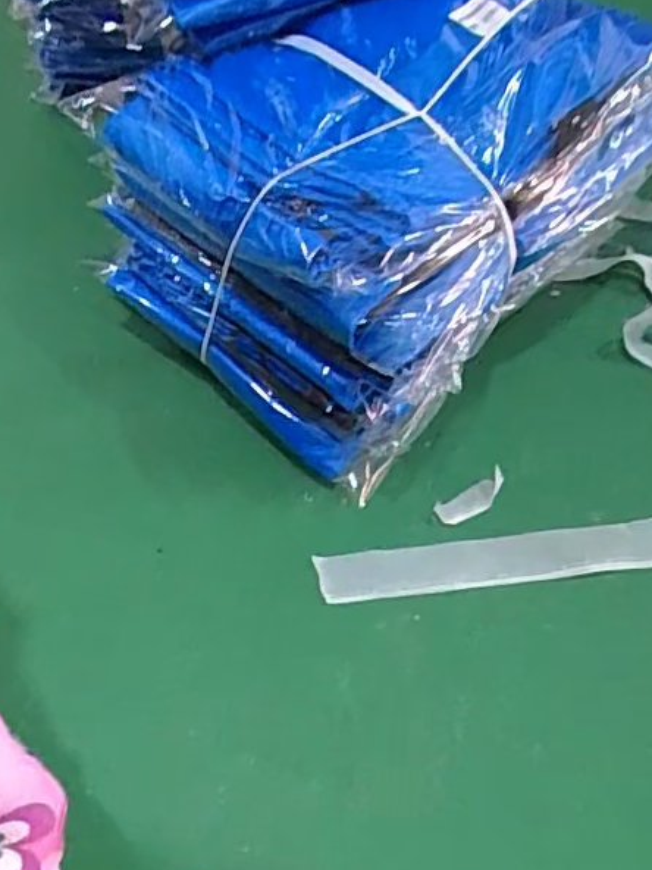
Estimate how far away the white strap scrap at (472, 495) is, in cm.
58.8
